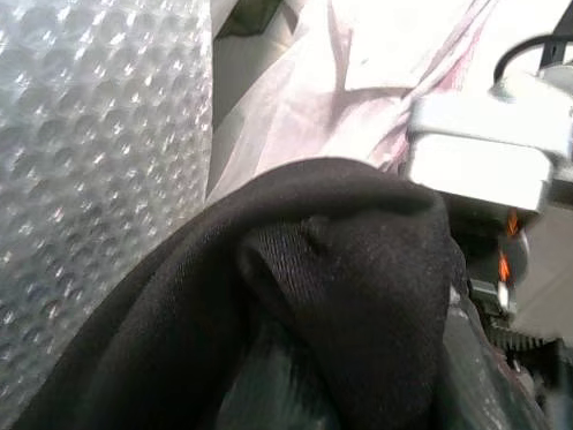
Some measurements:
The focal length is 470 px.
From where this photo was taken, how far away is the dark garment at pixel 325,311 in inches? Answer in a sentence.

The camera is 2.4 inches from the dark garment at pixel 325,311.

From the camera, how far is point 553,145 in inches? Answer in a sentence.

The depth is 4.7 inches.

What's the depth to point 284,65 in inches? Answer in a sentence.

The camera is 18.7 inches from point 284,65.

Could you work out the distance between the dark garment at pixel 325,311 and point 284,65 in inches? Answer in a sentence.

They're about 17.5 inches apart.

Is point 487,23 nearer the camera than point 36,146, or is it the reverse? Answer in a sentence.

It's point 36,146.

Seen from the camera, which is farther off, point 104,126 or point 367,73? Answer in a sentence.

Point 367,73 is the farther one.

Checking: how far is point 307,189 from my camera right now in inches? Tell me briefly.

Close to 2.9 inches.

